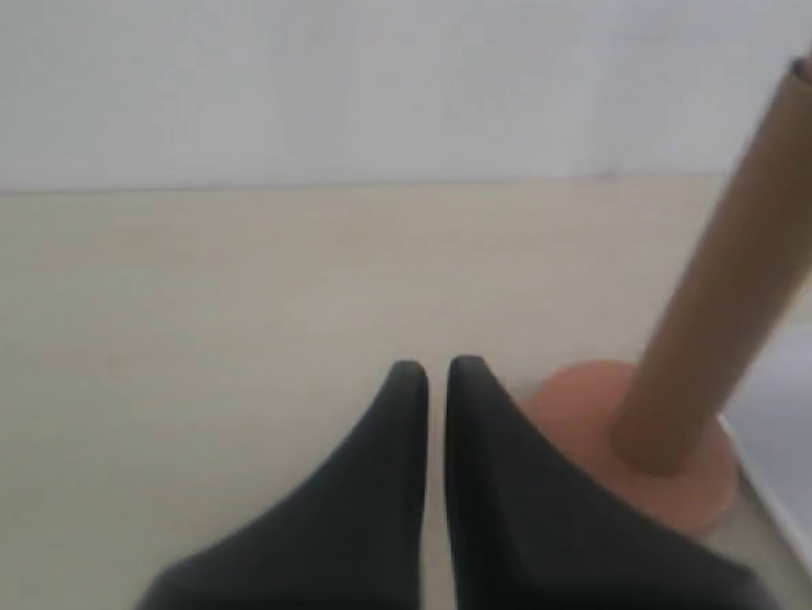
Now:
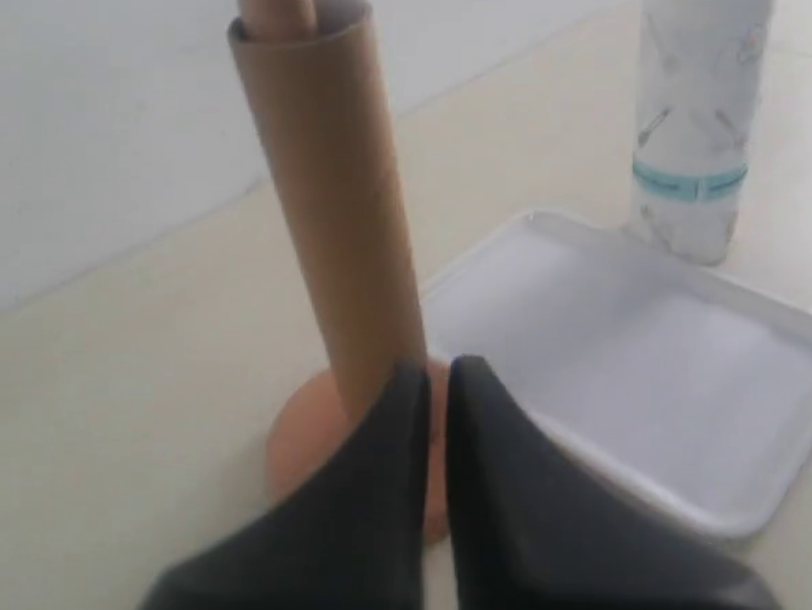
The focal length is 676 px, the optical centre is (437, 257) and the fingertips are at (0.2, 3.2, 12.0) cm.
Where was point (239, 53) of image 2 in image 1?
[786, 85]
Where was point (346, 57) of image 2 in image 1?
out of view
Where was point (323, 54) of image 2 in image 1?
out of view
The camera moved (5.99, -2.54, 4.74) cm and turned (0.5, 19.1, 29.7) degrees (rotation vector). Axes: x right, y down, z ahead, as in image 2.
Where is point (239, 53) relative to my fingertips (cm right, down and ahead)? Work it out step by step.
Match in image 1: (786, 85)
Lens distortion: small
Without the rotation = (786, 85) rotated by (-0.5, -19.1, -29.7) degrees = (429, 21)
Disparity in x = 429 - 239 = 190 px
Pixels from centre = 429 - 437 = -8 px
Depth = (focal length · move right - pixels from centre · move ahead) / disparity = (676 · 5.99 - (-8) · 4.74) / 190 = (4049.24 - (-37.92)) / 190 = 4087.16 / 190 = 21.5 cm
Right of the camera = (x - centre x) · depth / focal length = (239 - 437) · 21.5 / 676 = -6.3 cm
Down from the camera = (y - centre y) · depth / focal length = (53 - 257) · 21.5 / 676 = -6.5 cm
Offset = (right, down, depth) - fingertips = (-6.3, -6.5, 21.5) - (0.2, 3.2, 12.0) = (-6.5, -9.7, 9.5) cm
Is that point where the fingertips would close? no
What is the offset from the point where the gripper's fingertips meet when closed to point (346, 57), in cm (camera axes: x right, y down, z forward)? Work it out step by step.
Match in image 1: out of view, so can't triangulate
Depth ≈ 22.5 cm
Right of the camera = (x - centre x) · depth / focal length = (346 - 437) · 22.5 / 676 = -3.0 cm
Down from the camera = (y - centre y) · depth / focal length = (57 - 257) · 22.5 / 676 = -6.7 cm
Offset = (right, down, depth) - fingertips = (-3.0, -6.7, 22.5) - (0.2, 3.2, 12.0) = (-3.2, -9.9, 10.5) cm
Is that point where the fingertips would close? no
